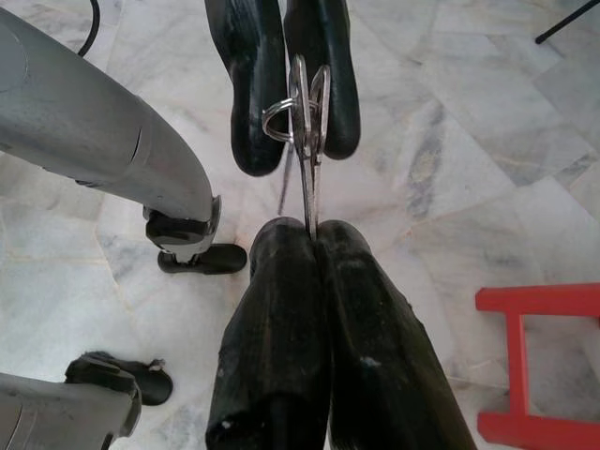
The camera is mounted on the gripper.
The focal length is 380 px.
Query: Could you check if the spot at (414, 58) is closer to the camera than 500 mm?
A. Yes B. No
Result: B
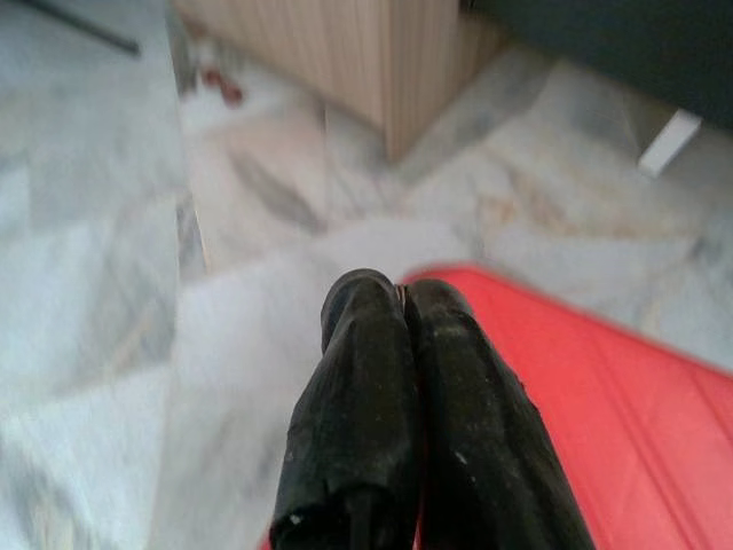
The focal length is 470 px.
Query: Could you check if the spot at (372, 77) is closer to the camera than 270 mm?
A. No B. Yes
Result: A
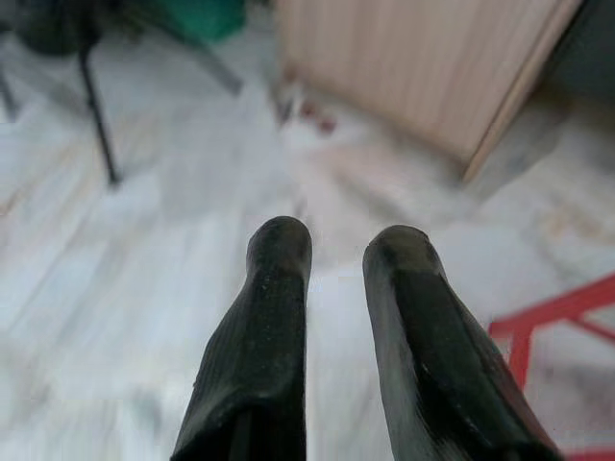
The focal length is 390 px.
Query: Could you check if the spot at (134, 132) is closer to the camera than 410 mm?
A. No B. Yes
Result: A
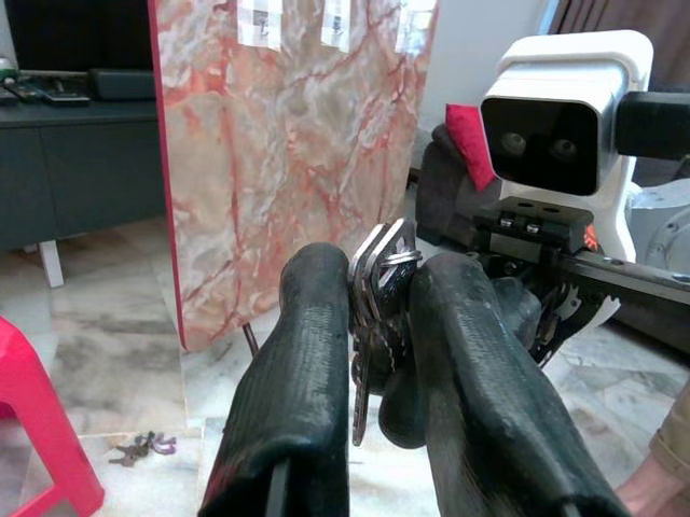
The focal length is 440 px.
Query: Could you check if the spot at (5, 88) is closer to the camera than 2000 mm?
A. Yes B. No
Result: A
